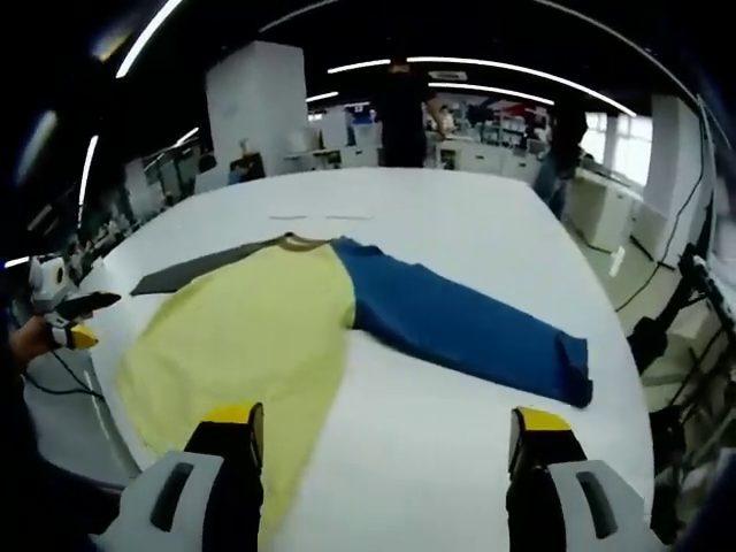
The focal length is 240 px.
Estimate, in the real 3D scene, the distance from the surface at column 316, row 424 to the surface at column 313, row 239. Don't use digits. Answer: Thirty-three centimetres
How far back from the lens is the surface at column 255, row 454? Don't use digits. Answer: Seven centimetres
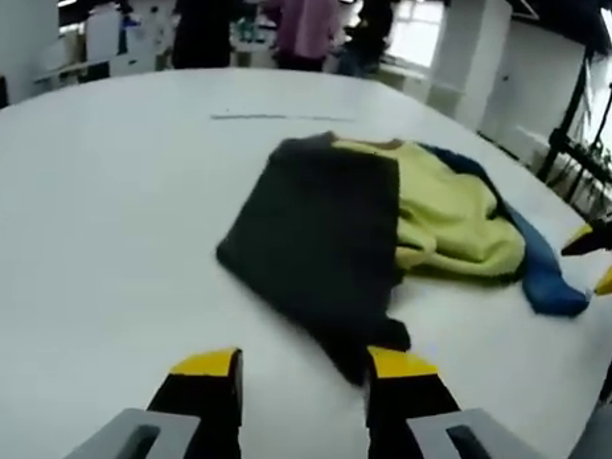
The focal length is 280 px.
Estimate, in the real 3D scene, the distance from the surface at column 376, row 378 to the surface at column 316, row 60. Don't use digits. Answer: Two hundred thirty-two centimetres
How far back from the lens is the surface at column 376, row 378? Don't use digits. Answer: Eight centimetres
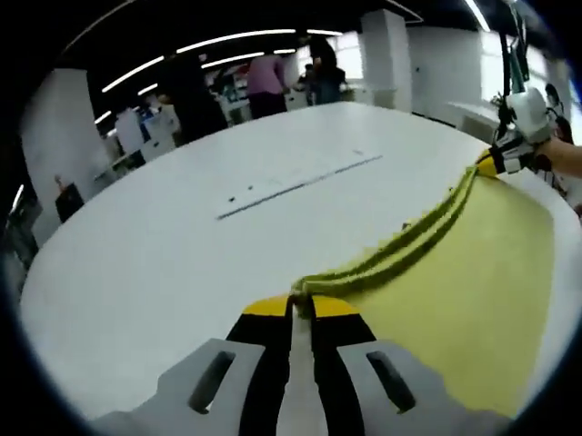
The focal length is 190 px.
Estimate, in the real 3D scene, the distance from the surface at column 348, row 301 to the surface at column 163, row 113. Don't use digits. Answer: Two hundred twenty-nine centimetres
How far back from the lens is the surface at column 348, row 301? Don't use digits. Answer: Thirteen centimetres
